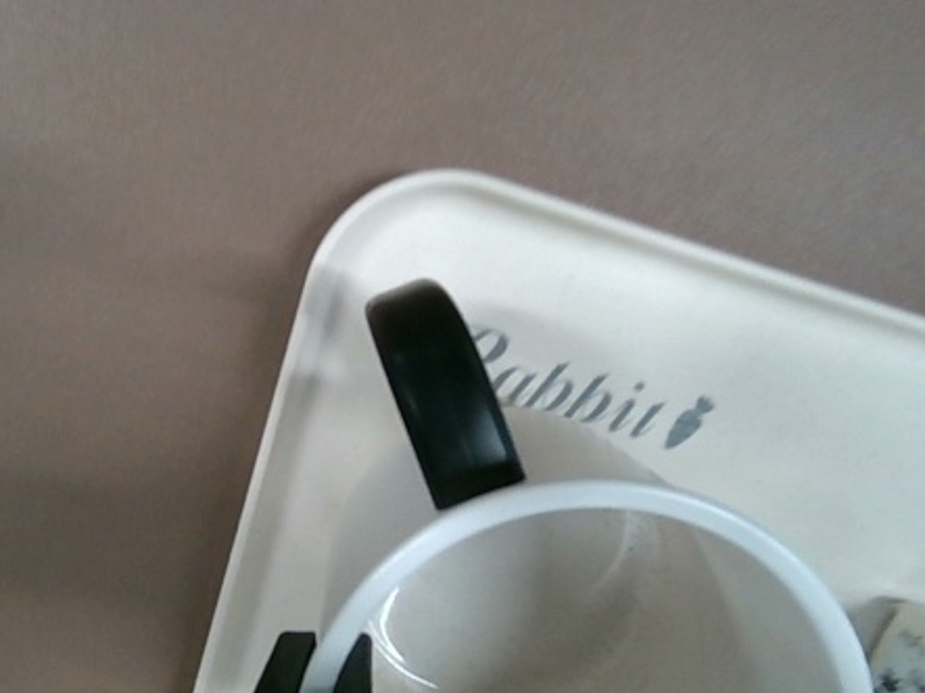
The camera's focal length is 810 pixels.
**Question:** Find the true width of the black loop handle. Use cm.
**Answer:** 1.4

